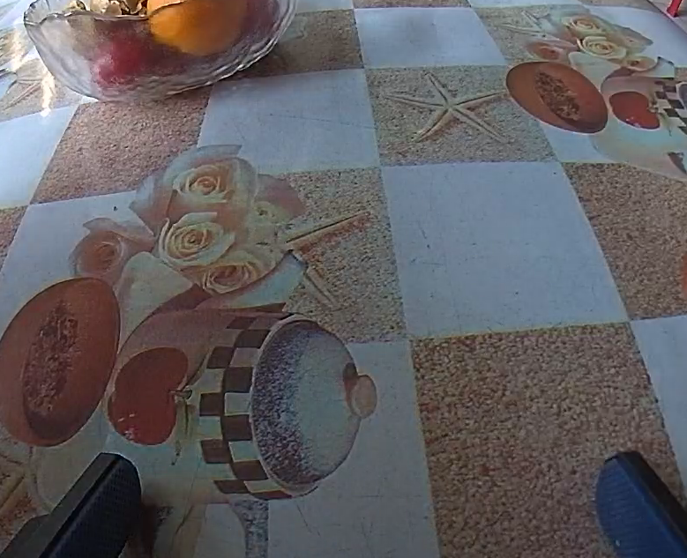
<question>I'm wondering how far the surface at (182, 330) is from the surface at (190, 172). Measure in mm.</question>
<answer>It comes to 64 mm.</answer>
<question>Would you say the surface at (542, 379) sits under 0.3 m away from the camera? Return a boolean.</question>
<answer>true</answer>
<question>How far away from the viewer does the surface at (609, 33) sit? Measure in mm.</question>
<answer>Around 231 mm.</answer>
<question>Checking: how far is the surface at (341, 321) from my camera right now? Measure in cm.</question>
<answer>13.7 cm, roughly.</answer>
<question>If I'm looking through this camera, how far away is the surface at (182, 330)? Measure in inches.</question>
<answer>Depth: 5.4 in.</answer>
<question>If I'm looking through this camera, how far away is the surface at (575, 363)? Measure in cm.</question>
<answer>That's 12.5 cm.</answer>
